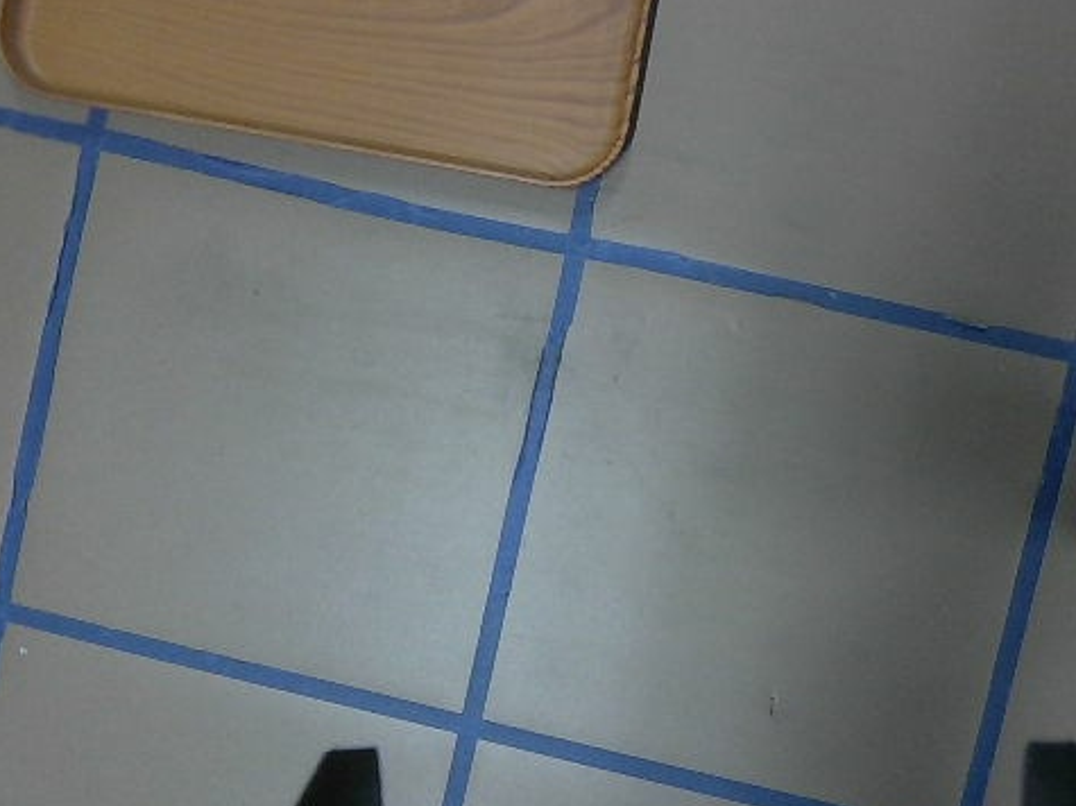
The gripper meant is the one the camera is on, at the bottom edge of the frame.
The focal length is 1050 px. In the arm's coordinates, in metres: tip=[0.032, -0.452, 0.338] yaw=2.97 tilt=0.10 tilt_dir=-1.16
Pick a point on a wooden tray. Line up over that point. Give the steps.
Wooden tray: at (417, 3)
Spot straight below the gripper: (681, 498)
Error right in the picture ~ -0.122 m
Error up in the picture ~ 0.238 m
Picture right, in the arm's axes = (cos(yaw), sin(yaw)) = (cos(2.97), sin(2.97)) = (-0.985, 0.171)
Picture up, in the arm's axes = (-sin(yaw), cos(yaw)) = (-0.171, -0.985)
Move = error right * picture right + error up * picture up = -0.122 * (-0.985, 0.171) + 0.238 * (-0.171, -0.985) = (0.079, -0.255) m
Target = tip + move = (0.032, -0.452) + (0.079, -0.255) = (0.111, -0.707) m
Length of the move = sqrt(0.079**2 + (-0.255)**2) = 0.267 m
Lined up before moving (within 0.02 m)? 0.267 >= 0.02, so no
